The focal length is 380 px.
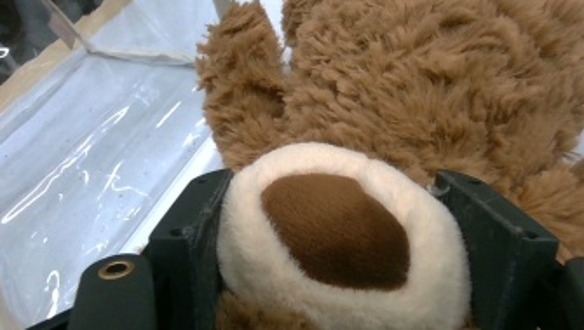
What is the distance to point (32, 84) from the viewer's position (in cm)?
37.8

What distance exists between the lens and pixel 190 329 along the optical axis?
0.231 ft

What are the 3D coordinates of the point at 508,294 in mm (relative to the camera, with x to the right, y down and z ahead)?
(41, 25, 70)

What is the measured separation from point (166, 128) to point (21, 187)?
0.377 feet

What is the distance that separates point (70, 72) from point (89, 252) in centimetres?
22.6

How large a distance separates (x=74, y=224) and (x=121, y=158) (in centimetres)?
5.8

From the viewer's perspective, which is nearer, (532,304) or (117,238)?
(532,304)

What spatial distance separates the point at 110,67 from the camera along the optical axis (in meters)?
0.371

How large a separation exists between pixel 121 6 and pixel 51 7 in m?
0.107

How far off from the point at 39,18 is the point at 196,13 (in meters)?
0.143

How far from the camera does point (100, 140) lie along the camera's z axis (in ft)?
0.999

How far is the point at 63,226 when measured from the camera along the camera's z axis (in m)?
0.255

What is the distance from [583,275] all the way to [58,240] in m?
0.276

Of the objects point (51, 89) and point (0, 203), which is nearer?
point (0, 203)

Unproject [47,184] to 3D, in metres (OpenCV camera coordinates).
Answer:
(-0.182, 0.014, 0.284)

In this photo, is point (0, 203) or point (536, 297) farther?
point (0, 203)

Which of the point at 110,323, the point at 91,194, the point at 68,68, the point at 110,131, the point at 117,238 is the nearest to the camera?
the point at 110,323

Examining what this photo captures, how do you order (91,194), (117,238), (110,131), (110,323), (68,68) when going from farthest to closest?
(68,68), (110,131), (91,194), (117,238), (110,323)

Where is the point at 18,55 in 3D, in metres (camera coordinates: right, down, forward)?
(-0.260, -0.104, 0.365)

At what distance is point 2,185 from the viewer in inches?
11.52

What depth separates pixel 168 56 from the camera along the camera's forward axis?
357 millimetres

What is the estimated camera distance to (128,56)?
0.375 m

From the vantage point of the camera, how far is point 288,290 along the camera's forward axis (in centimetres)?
8.2
